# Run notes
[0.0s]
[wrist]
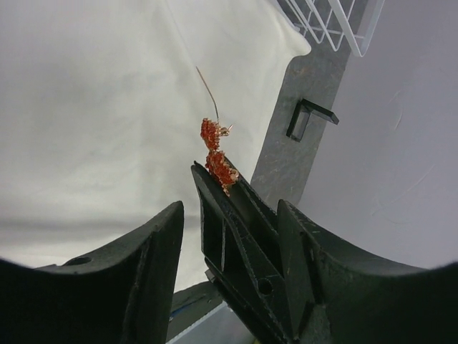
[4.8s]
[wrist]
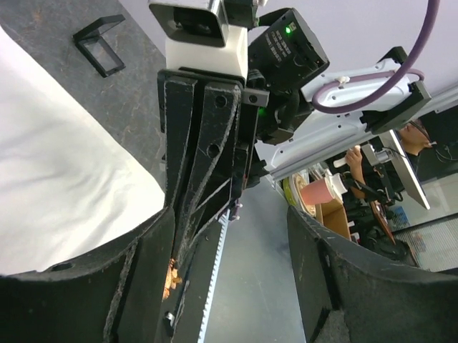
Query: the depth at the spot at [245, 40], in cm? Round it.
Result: 19 cm
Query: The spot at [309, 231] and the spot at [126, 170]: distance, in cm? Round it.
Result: 40 cm
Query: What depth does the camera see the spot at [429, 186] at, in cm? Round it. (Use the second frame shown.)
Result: 419 cm
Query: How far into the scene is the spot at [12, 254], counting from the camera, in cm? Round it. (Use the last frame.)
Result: 28 cm
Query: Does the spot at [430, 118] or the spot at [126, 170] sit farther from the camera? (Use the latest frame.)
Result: the spot at [430, 118]
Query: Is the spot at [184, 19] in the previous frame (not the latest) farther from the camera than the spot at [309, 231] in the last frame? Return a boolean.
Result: true
